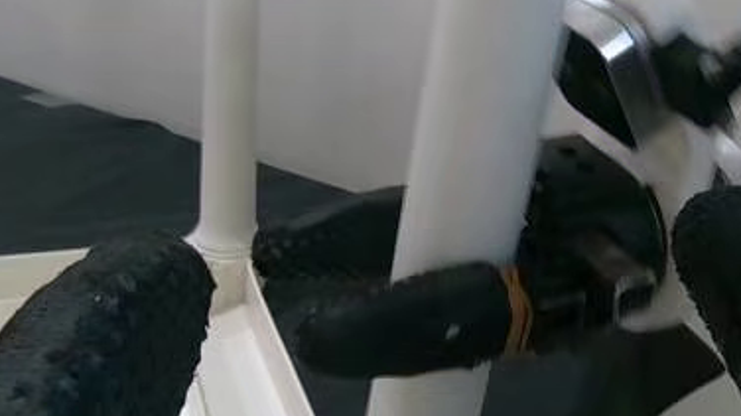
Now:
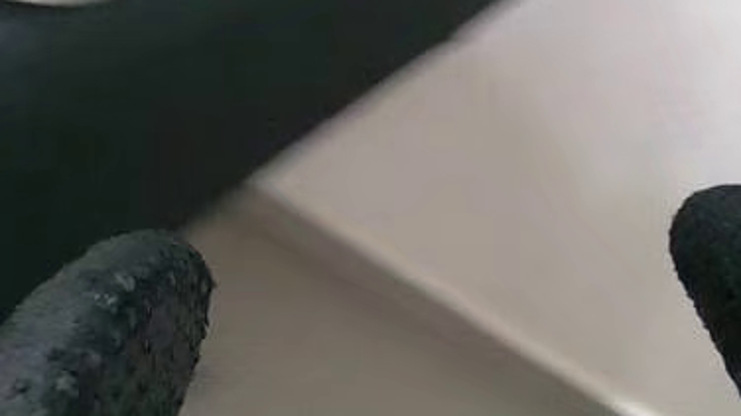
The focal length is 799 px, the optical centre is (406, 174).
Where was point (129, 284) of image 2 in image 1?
on the gripper
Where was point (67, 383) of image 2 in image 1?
on the gripper
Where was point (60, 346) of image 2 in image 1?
on the gripper
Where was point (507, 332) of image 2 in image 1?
out of view
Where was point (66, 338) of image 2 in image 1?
on the gripper
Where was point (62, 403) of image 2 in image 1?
on the gripper
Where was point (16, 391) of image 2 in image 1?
on the gripper
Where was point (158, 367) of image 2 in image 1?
on the gripper
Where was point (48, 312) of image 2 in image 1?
on the gripper
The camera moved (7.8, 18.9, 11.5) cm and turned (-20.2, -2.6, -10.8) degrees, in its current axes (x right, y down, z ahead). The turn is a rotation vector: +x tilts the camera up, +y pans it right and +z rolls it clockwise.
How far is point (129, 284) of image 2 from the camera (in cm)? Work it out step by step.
Match in image 1: it moves with the camera, so can't triangulate
Depth by eye ~ 7.9 cm
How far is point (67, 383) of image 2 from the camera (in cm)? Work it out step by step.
Match in image 1: it moves with the camera, so can't triangulate
Depth by eye ~ 6.5 cm
